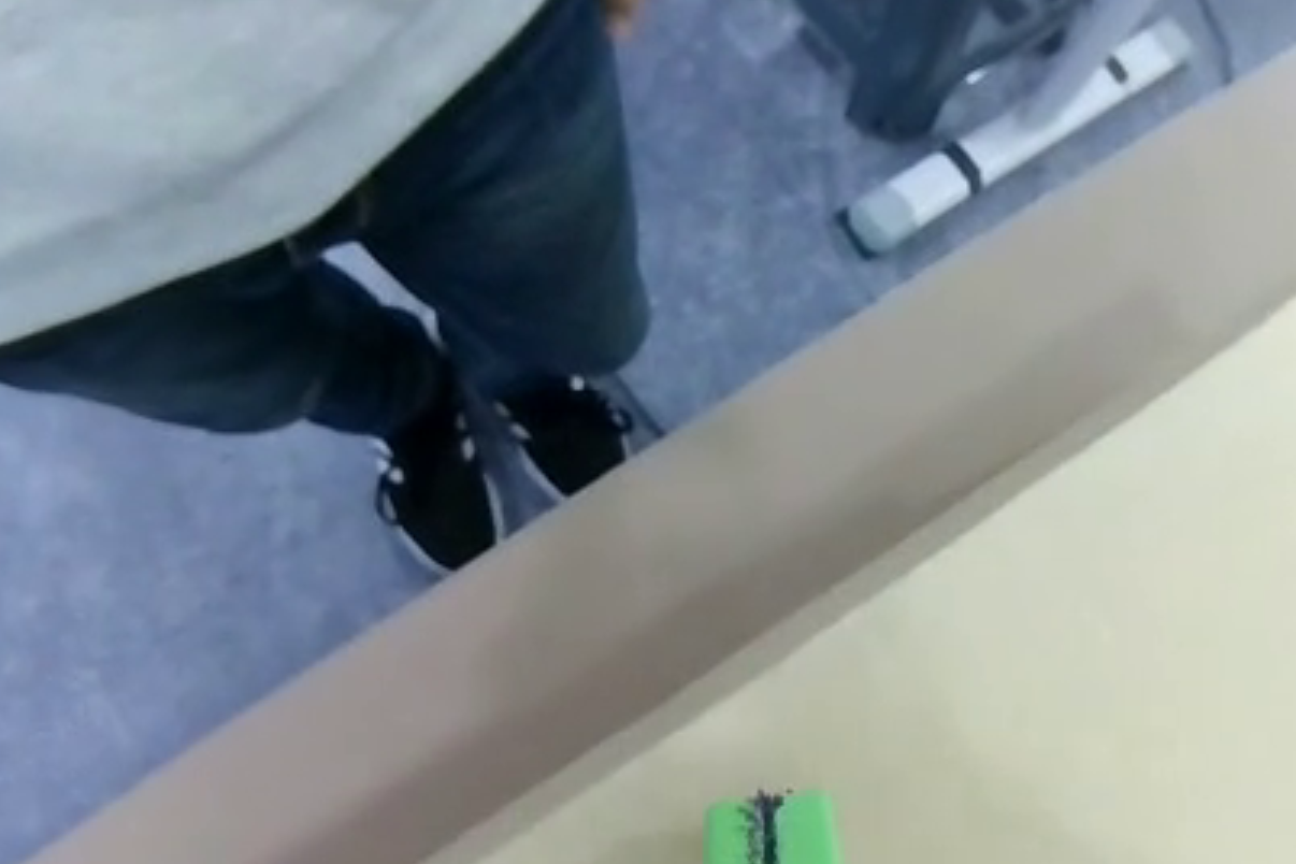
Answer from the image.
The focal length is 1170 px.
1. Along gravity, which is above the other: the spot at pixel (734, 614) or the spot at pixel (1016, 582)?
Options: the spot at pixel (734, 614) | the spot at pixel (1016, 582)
the spot at pixel (1016, 582)
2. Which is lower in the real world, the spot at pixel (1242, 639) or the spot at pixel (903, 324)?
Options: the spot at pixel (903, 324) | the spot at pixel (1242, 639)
the spot at pixel (903, 324)
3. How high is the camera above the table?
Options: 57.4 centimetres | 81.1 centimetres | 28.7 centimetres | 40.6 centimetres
28.7 centimetres
